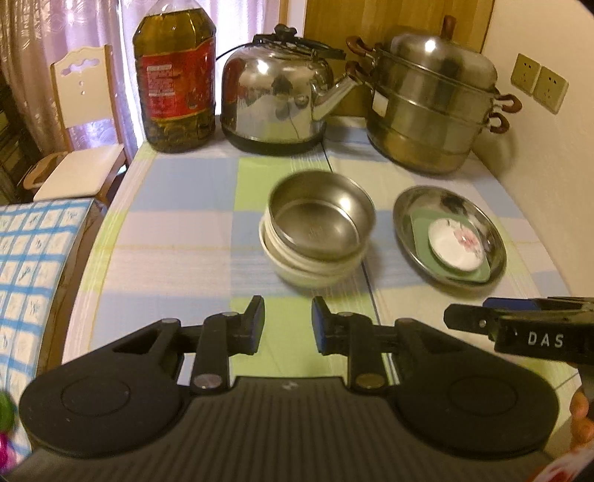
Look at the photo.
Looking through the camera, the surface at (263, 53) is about 16.6 inches away.
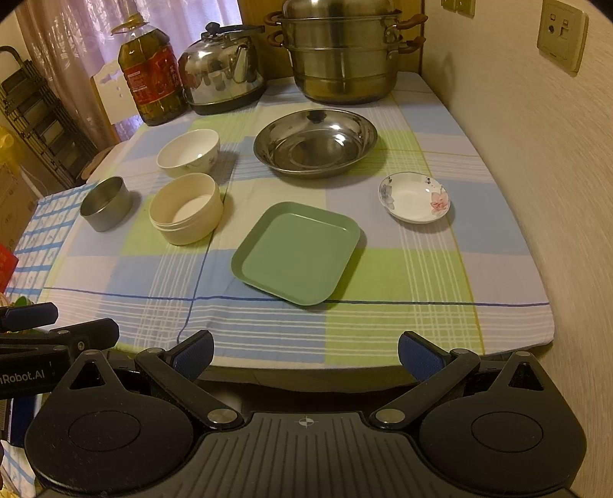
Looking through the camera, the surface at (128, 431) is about 1.7 inches away.
